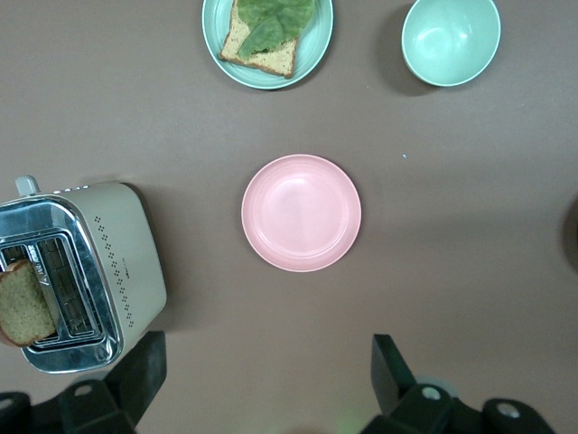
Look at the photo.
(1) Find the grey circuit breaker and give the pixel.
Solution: No grey circuit breaker in view, so I can't say.
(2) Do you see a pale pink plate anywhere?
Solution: yes
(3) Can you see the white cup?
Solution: no
